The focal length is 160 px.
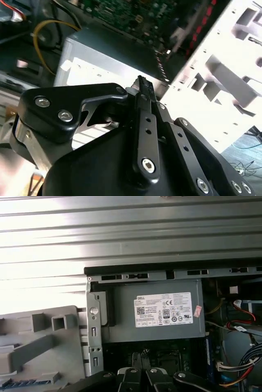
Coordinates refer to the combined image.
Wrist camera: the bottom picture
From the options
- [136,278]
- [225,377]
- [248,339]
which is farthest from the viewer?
[248,339]

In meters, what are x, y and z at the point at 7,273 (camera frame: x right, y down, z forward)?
(-0.291, -0.054, 0.381)

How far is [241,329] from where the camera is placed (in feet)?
0.93

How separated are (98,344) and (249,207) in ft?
1.47

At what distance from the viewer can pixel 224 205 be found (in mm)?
376

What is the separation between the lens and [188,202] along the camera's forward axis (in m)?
0.38

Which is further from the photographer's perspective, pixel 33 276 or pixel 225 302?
pixel 33 276

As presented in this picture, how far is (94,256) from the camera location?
38.0cm

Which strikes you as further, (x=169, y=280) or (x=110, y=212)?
(x=110, y=212)

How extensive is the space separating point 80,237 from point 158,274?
0.26m

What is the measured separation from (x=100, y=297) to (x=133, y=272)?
0.05 meters

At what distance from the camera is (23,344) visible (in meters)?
0.37

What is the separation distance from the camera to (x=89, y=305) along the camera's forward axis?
206mm

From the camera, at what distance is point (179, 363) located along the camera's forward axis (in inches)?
13.86

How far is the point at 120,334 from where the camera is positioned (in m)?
0.22

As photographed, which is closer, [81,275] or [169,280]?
[169,280]

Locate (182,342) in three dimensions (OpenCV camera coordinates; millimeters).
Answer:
(115, 103, 357)

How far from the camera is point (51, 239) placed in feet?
1.26

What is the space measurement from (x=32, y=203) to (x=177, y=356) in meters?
0.49

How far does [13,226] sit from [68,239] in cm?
13.9

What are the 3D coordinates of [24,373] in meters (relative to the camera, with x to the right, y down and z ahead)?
(-0.241, 0.176, 0.365)

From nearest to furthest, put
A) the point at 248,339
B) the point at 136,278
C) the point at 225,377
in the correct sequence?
the point at 136,278
the point at 225,377
the point at 248,339

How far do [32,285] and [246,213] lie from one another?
528 millimetres
